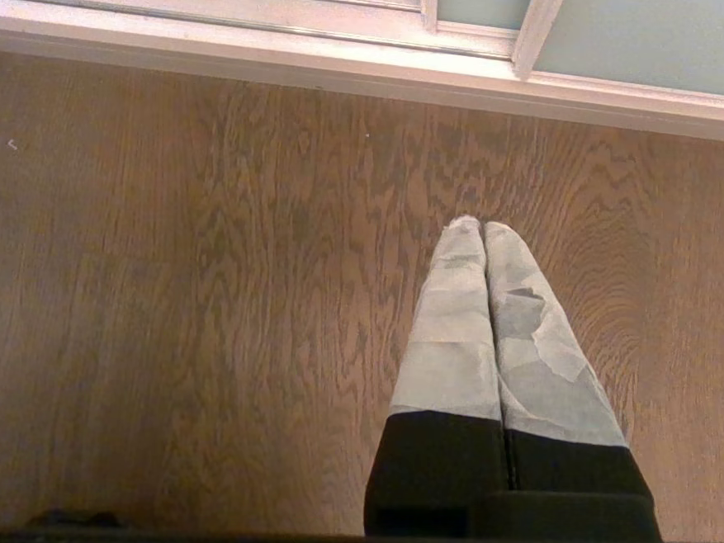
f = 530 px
Question: Is pixel column 63, row 28 set back farther from the camera than pixel column 700, row 59? Write 1 for yes and 0 for no.
Answer: 1

Question: Depth reading at pixel column 264, row 47? Answer in m.
Answer: 0.579 m

Question: If I drew a straight line from pixel column 58, row 364 to pixel column 73, row 262, how long would it be? Answer in m.
Answer: 0.117 m

Question: So is pixel column 500, row 127 further from the camera than 0.88 m, would you say? Write 1 for yes and 0 for no.
Answer: 0

